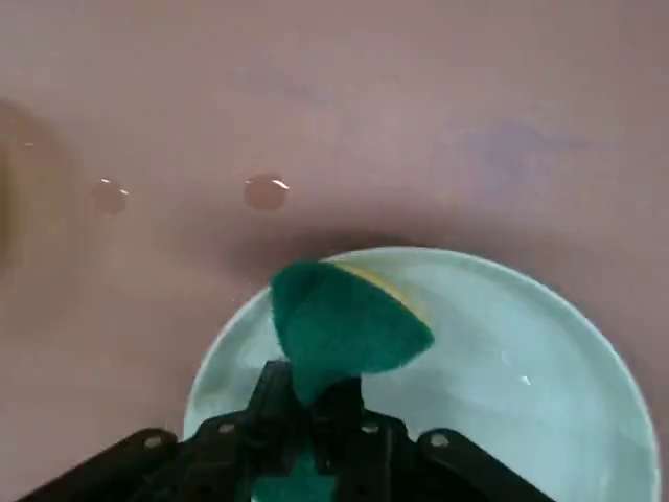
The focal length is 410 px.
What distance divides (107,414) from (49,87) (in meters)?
0.155

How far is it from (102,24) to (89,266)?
0.105 meters

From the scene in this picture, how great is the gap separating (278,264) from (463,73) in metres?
0.105

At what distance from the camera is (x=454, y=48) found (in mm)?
151

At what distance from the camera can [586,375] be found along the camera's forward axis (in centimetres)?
15.4

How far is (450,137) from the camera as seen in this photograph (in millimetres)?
156

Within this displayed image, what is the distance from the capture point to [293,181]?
167mm

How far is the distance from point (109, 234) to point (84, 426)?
0.324 feet

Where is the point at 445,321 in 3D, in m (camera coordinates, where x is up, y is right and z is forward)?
(-0.027, 0.044, 0.165)

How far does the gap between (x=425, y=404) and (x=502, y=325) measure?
0.152 feet

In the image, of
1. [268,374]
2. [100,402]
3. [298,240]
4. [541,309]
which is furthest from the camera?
[100,402]

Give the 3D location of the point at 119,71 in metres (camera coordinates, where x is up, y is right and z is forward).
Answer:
(0.079, -0.093, 0.171)

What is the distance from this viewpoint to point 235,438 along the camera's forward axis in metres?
0.098

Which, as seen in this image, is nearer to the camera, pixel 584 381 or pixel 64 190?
pixel 584 381

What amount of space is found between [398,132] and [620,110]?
3.16 inches

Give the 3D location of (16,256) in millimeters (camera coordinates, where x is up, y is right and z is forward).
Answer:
(-1, -154, 192)

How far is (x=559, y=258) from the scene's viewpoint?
0.514 ft

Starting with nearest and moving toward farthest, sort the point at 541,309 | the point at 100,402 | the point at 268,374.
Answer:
the point at 268,374, the point at 541,309, the point at 100,402

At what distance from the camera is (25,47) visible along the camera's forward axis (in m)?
0.176

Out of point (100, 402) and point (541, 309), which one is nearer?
point (541, 309)

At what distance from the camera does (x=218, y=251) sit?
0.579ft

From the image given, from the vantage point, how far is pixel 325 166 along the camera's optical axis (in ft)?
0.540
